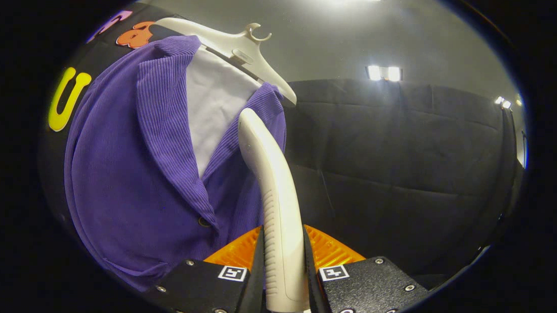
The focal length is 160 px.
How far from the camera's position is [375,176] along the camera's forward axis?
556mm

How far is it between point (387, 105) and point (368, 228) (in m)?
0.608

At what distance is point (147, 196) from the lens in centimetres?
12.8

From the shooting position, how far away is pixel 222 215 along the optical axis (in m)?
0.200

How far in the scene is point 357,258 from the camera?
74 mm

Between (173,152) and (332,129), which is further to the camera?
(332,129)

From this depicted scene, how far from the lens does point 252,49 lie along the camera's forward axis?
25.0 cm

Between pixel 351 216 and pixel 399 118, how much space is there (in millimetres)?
515

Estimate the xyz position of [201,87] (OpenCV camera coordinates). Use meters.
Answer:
(-0.101, -0.102, 0.181)

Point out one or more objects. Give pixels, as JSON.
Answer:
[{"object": "garment steamer", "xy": [271, 189]}]

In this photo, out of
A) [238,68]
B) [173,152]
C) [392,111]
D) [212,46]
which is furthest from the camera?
[392,111]

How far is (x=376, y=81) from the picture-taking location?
66.1cm

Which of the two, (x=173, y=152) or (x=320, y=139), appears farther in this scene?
(x=320, y=139)

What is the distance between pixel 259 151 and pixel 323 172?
0.571 m

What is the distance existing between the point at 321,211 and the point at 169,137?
0.637 meters

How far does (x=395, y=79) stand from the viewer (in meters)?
0.601

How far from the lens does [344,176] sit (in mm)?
628

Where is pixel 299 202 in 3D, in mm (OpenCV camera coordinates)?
(93, 230, 698)
